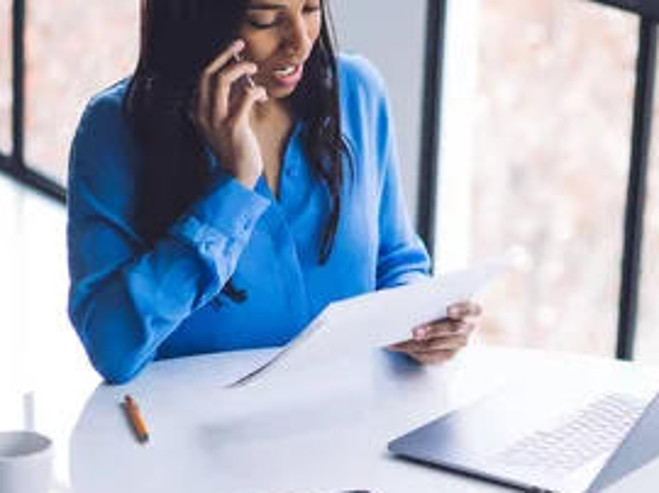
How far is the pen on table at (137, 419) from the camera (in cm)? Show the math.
Opposite edges: (126, 395), (146, 443)
True span ~ 5.4 cm
Apparent span = sqrt((146 - 126)**2 + (443 - 395)**2) = 52 px
Focal length ~ 1880 px
Distance = focal length * true span / apparent span = 1880 * 5.4 / 52 = 195.2 cm
